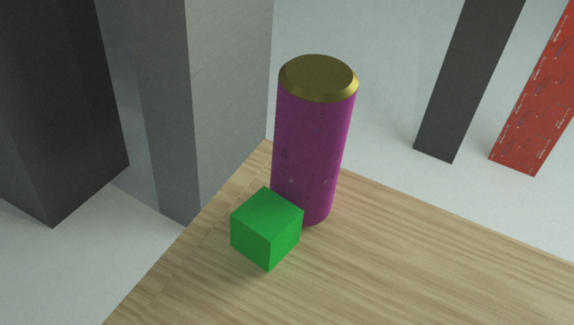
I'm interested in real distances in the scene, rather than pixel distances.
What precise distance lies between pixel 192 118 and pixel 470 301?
124.7 cm

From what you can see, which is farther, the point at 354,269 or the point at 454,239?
the point at 454,239

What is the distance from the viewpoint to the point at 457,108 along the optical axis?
214.6cm

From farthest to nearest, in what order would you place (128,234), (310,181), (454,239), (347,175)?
(128,234)
(347,175)
(454,239)
(310,181)

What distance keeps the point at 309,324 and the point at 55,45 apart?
153.0 cm

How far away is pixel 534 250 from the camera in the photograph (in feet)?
1.275

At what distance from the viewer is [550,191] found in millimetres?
2268

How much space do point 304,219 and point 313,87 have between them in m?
0.121

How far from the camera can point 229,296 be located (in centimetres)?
33.8

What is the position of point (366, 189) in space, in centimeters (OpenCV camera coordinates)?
(7.1, 2.4, 42.3)

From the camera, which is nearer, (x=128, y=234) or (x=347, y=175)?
(x=347, y=175)

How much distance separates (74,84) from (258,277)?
1.572 m

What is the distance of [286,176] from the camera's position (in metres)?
0.347

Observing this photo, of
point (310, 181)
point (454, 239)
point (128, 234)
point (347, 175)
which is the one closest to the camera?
point (310, 181)

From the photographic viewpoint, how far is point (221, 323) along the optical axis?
1.058 ft

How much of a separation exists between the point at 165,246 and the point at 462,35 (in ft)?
4.830

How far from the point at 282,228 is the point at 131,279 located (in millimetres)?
1586

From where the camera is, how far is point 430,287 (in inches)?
14.01

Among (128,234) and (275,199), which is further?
(128,234)

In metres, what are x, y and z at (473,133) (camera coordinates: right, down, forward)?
(0.998, -0.154, 2.535)

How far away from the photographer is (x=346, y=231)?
1.271ft

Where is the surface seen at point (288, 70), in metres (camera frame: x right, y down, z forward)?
(0.001, -0.060, 0.308)

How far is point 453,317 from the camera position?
0.340m
